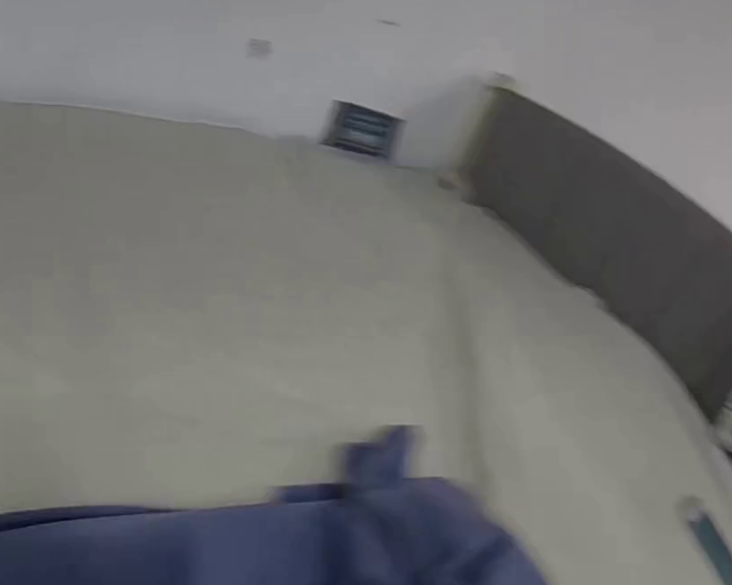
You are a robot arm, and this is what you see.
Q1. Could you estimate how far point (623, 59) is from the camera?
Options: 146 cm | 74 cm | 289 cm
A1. 146 cm

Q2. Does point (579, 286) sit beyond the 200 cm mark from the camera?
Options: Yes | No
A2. No

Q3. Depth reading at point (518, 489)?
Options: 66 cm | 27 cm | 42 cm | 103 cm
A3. 42 cm

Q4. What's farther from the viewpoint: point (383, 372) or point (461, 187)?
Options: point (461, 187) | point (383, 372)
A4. point (461, 187)

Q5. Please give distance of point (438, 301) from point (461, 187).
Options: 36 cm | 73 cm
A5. 73 cm

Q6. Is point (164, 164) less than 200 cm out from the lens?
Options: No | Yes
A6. Yes

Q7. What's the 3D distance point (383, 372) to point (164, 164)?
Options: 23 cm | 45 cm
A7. 45 cm

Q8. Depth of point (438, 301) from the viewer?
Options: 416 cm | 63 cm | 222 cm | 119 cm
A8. 63 cm

